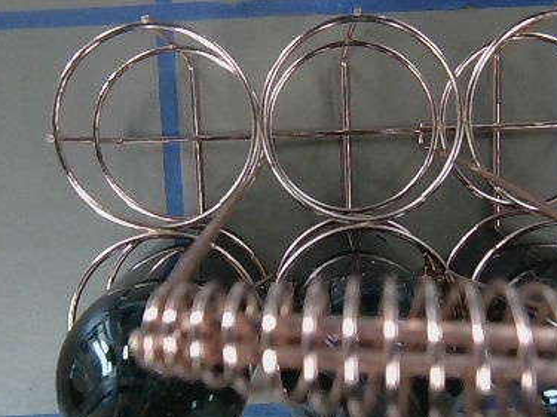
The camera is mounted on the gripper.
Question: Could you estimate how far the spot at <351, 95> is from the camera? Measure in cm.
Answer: 40.4 cm.

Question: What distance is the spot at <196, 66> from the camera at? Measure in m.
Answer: 0.407 m.

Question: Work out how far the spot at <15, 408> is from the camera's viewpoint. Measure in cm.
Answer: 42.4 cm.

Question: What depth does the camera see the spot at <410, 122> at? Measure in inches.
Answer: 15.9 in.

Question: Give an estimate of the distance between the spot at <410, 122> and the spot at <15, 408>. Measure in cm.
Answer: 29.4 cm.

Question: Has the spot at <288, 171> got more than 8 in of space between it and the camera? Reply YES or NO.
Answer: YES.

